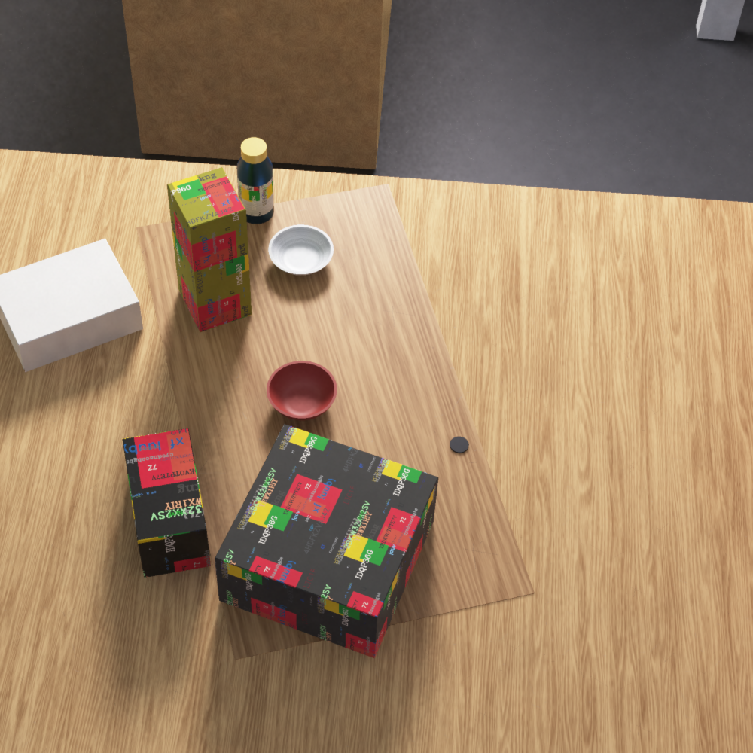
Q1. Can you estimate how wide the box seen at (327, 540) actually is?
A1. Approximately 0.18 m.

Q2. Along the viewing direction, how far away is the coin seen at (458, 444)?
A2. Estimated at 1.74 m.

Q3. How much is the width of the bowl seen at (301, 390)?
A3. 0.08 m wide.

